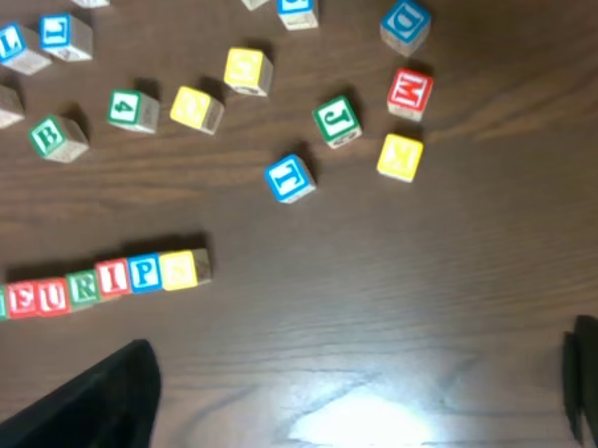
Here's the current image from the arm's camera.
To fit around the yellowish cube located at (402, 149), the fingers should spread 31 millimetres.
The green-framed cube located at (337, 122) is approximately 30 millimetres in width.
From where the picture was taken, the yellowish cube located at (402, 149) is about 343 millimetres away.
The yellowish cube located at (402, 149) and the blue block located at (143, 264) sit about 239 millimetres from each other.
